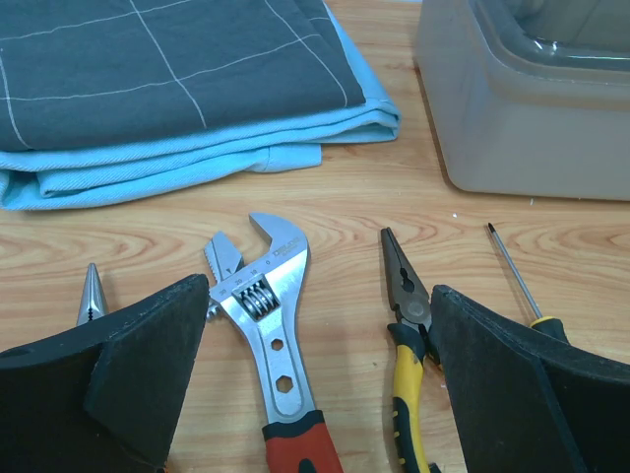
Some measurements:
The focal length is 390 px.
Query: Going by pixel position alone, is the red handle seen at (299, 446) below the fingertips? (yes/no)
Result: Yes
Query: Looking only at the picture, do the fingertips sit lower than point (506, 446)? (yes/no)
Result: No
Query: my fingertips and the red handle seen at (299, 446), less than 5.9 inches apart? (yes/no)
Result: Yes
